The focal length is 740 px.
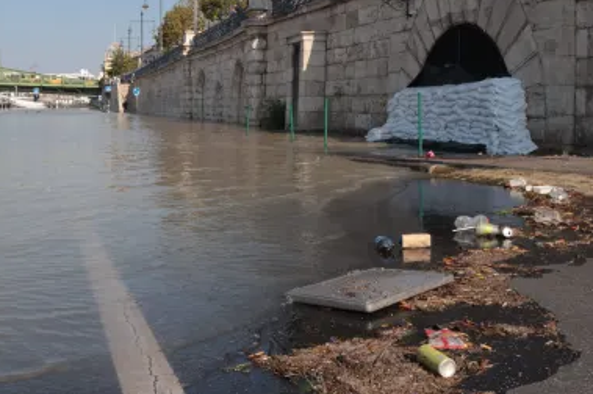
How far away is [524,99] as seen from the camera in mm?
13880

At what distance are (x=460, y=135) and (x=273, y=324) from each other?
1213 cm

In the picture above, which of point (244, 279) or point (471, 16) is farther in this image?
point (471, 16)

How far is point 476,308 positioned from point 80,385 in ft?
7.26

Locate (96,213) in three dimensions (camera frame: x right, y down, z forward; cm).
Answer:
(-221, 18, 808)

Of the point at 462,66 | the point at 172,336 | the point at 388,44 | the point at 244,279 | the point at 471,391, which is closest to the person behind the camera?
the point at 471,391

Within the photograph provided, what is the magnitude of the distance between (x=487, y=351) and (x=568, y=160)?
30.1 feet

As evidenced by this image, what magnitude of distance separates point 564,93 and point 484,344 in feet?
33.9

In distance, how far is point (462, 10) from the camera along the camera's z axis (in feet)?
52.0

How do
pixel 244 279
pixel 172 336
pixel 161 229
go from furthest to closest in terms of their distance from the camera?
pixel 161 229
pixel 244 279
pixel 172 336

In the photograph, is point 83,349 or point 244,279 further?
point 244,279

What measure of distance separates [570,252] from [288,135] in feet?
62.6

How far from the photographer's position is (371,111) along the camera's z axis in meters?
20.8

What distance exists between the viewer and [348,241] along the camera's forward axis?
21.2ft

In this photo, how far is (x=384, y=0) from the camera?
18.9 metres

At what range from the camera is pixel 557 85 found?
42.9ft

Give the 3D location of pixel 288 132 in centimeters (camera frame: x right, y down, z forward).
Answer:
(-29, -234, 2660)

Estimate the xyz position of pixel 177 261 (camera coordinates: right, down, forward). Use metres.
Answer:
(-0.90, 0.49, 5.62)

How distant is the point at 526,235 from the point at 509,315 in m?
2.53

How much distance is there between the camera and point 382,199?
905 centimetres

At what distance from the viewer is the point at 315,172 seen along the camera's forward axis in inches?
487

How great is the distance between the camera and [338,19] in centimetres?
2263

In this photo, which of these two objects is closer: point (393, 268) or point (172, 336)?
point (172, 336)
